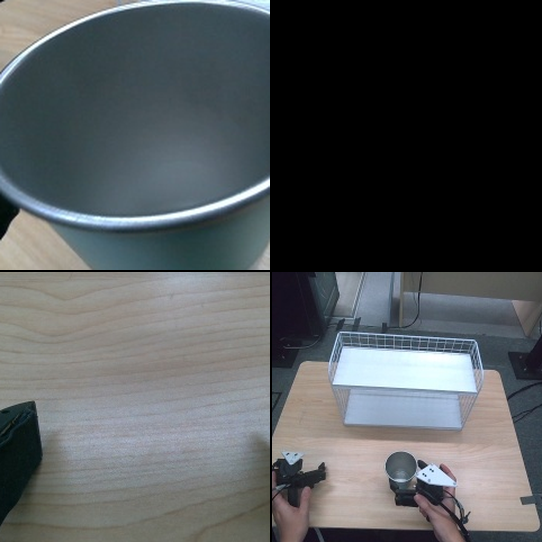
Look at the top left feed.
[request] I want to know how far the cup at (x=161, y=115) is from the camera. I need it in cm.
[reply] 13.6
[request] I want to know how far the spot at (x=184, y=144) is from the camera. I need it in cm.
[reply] 14.3
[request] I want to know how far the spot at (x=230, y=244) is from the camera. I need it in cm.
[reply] 7.1
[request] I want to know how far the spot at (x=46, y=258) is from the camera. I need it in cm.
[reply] 17.7
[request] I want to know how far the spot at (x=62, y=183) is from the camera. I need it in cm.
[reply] 11.4
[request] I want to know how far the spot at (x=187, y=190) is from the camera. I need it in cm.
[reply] 15.6
